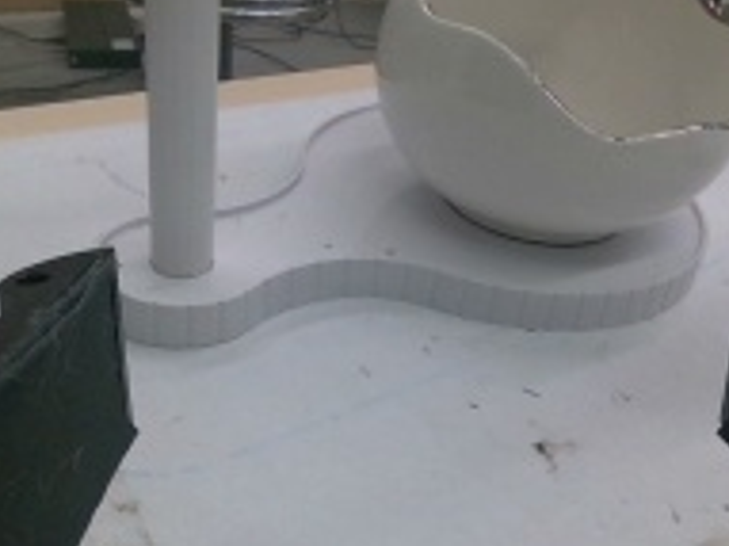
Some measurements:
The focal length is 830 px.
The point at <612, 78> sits 34.6 cm from the camera.
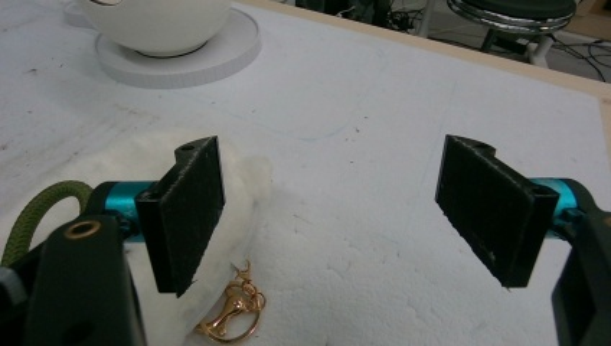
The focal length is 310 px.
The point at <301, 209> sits 19.9 cm from the camera.
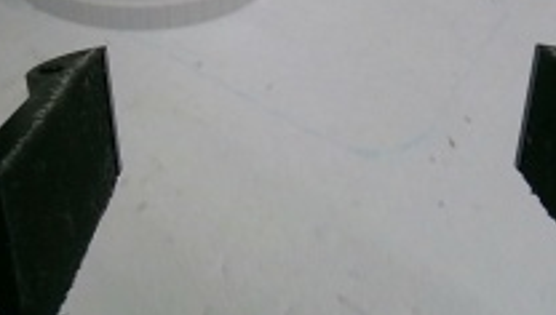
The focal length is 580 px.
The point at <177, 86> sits 27.5 cm from the camera.
